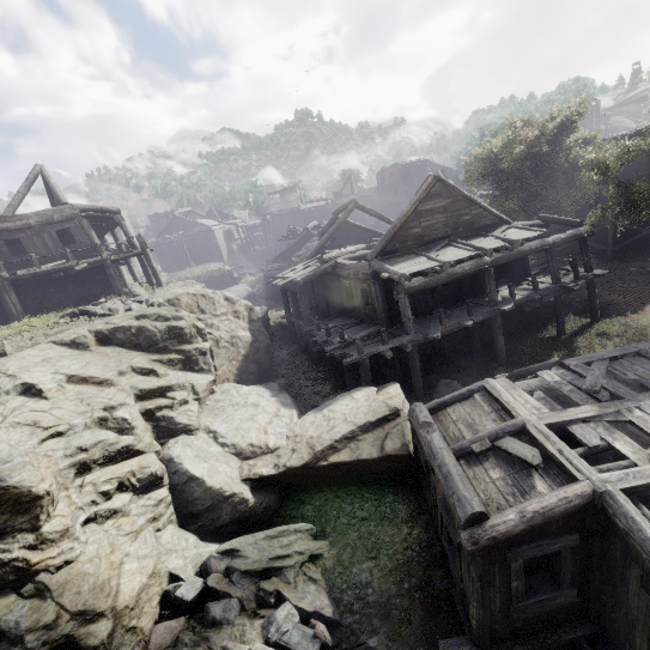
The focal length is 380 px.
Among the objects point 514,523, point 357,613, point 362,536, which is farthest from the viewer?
point 362,536

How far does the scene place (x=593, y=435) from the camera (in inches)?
296

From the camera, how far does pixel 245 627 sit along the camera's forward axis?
25.7 ft

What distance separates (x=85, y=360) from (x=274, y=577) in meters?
8.40

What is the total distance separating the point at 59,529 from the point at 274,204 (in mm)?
61320

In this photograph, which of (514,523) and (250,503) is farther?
(250,503)

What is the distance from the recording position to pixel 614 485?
6.11m

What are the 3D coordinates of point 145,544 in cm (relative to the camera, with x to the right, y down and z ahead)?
(-434, 533, 932)

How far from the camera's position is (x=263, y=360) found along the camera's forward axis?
2129 centimetres

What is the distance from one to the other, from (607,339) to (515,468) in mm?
14346

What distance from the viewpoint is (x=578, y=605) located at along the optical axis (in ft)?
22.1

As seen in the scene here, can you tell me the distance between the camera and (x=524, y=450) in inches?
297

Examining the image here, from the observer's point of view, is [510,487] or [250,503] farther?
[250,503]

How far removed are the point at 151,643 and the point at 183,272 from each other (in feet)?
141

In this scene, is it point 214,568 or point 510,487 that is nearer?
point 510,487

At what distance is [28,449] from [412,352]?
12.6m

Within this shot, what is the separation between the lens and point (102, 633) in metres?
7.31

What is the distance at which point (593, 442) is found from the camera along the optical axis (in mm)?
7334

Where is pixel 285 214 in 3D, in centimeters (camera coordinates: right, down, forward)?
(-613, -1758, 6307)

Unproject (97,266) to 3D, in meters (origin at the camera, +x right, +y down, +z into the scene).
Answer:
(-13.09, -3.34, 23.25)

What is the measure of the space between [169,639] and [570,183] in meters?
33.0

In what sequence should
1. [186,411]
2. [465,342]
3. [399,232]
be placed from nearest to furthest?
[186,411], [399,232], [465,342]

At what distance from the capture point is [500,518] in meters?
6.38
